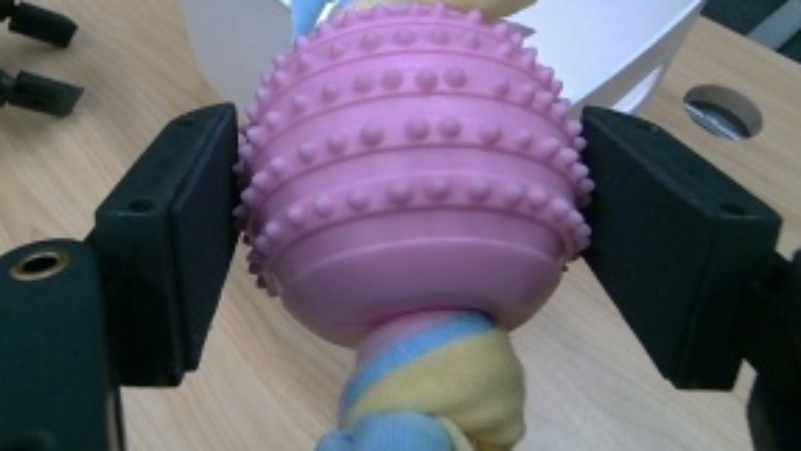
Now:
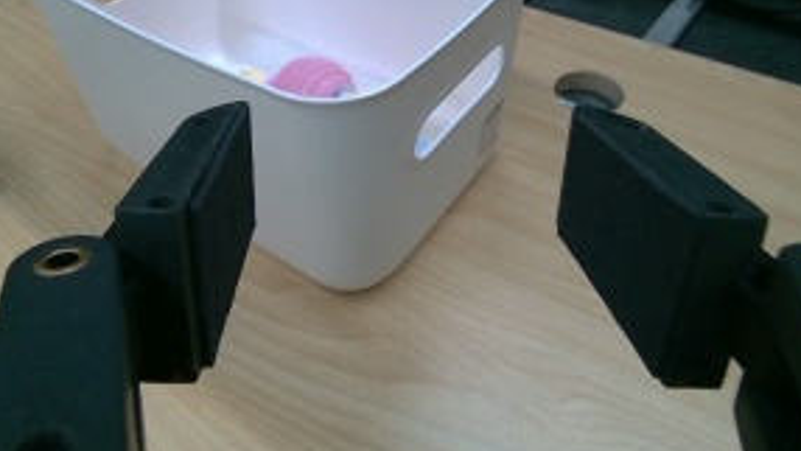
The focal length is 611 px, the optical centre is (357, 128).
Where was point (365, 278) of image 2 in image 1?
hidden
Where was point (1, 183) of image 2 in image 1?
[94, 100]
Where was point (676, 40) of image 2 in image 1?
[789, 39]
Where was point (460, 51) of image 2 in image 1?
[627, 75]
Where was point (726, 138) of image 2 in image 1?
out of view
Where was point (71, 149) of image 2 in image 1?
[165, 76]
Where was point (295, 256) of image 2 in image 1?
hidden
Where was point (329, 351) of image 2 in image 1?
hidden
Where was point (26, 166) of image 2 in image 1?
[120, 86]
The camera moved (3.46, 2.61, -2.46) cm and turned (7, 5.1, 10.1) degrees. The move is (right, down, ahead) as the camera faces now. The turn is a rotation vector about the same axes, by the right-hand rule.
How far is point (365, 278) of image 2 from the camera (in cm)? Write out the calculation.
In image 1: hidden, so can't triangulate
Depth ≈ 31.7 cm
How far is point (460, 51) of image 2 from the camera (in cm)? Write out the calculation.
In image 1: (627, 75)
Lens distortion: small
Corrected for the turn = (627, 75) rotated by (-7, -5.1, -10.1) degrees = (556, 110)
Parallax in x = 556 - 460 = 96 px
Pixels from centre = 556 - 357 = 199 px
Depth = (focal length * move right - pixels from centre * move ahead) / parallax = (611 * 3.46 - 199 * (-2.46)) / 96 = (2114.06 - (-489.54)) / 96 = 2603.6 / 96 = 27.1 cm
